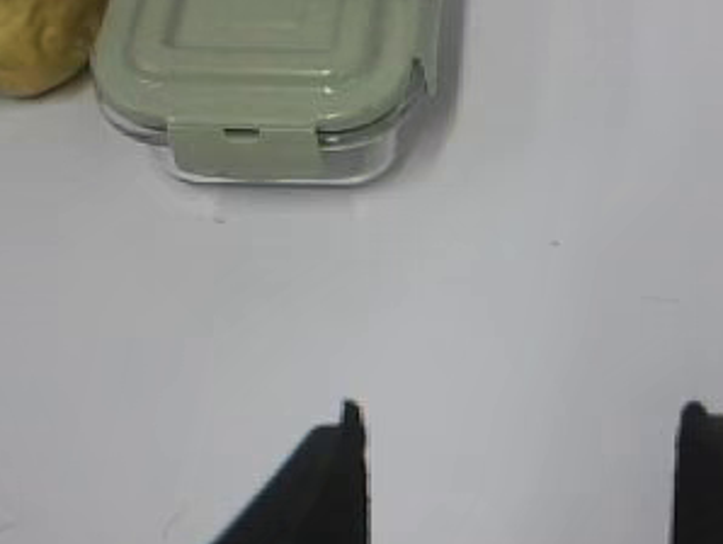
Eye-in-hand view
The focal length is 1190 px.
Let me know the depth of the surface at column 595, row 533.
Answer:
Depth: 34.0 cm.
Does the camera see the surface at column 556, row 520 from a shorter distance than the surface at column 374, row 265?
Answer:
Yep.
How far would I have to move to get from the surface at column 8, row 18 to the surface at column 241, row 37 in a straight line?
Answer:
Roughly 8.8 cm in a straight line.
i need the depth for the surface at column 241, row 37
Answer:
That's 38.1 cm.
The surface at column 156, row 428 is how far from the camera?
Answer:
It's about 37.7 cm away.
i need the depth for the surface at column 8, row 18
Answer:
That's 41.9 cm.
camera to the surface at column 527, row 452 distance pls
Answer:
Depth: 35.7 cm.
